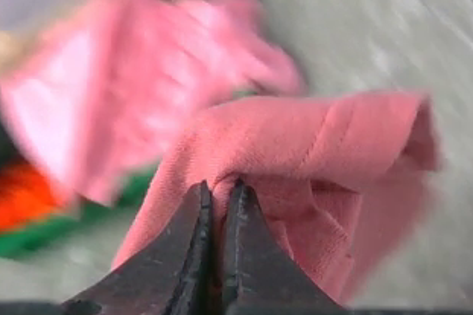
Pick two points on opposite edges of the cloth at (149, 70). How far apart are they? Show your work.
Physical size ≈ 28.9 cm
Opposite edges: (20, 147), (259, 5)
Apparent size = sqrt((259 - 20)^2 + (147 - 5)^2) = 278 px
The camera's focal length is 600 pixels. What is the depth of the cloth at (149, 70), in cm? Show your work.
Distance from the camera = focal length * physical size / apparent size = 600 * 28.9 / 278 = 62.4 cm
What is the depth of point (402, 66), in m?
0.56
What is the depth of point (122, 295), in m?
0.08
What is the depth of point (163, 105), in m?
0.60
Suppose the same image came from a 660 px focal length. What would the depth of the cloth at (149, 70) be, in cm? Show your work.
Distance from the camera = focal length * physical size / apparent size = 660 * 28.9 / 278 = 68.6 cm
